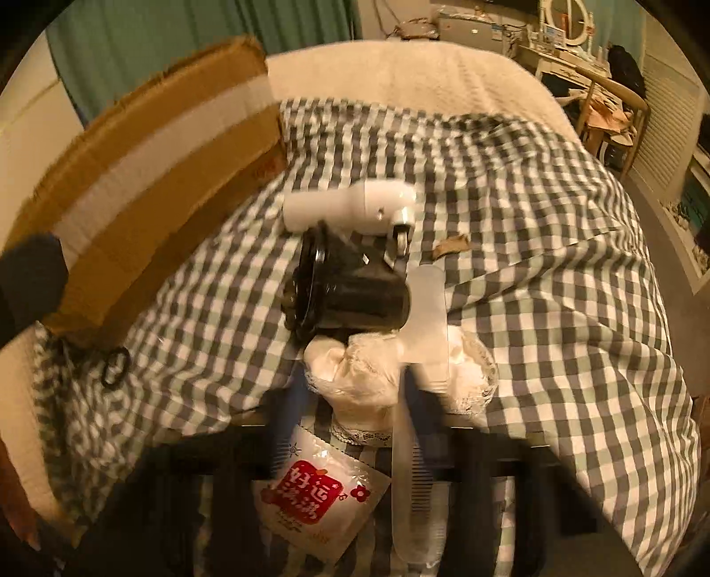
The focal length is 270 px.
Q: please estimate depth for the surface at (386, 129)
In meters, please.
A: 0.252 m, roughly.
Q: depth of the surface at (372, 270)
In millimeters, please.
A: Depth: 130 mm.
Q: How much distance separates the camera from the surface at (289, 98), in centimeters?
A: 29.4 cm, roughly.
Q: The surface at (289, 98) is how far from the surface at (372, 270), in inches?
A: 12.7 in
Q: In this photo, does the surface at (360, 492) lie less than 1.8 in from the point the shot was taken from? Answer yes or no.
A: no
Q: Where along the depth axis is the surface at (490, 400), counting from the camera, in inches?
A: Maybe 4.8 in.
